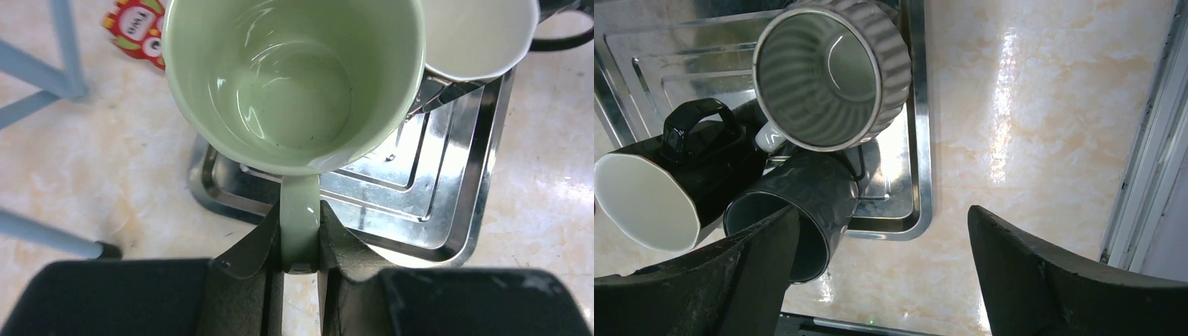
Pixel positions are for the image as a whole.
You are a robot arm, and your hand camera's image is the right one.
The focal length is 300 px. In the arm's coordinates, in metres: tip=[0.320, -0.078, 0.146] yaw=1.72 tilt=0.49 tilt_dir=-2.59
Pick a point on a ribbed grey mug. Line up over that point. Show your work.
Ribbed grey mug: at (833, 70)
Going straight down, the gripper lands at: (915, 135)
Error right in the picture ≈ -0.072 m
Error up in the picture ≈ 0.051 m
Picture right, in the arm's axes = (cos(yaw), sin(yaw)) = (cos(1.72), sin(1.72)) = (-0.149, 0.989)
Picture up, in the arm's axes = (-sin(yaw), cos(yaw)) = (-0.989, -0.149)
Move = error right * picture right + error up * picture up = -0.072 * (-0.149, 0.989) + 0.051 * (-0.989, -0.149) = (-0.040, -0.079) m
New position = tip + move = (0.320, -0.078) + (-0.040, -0.079) = (0.280, -0.157) m
Length of the move = sqrt((-0.040)^2 + (-0.079)^2) = 0.089 m
Lined up before the move (within 0.02 m)? 0.089 >= 0.02, so no
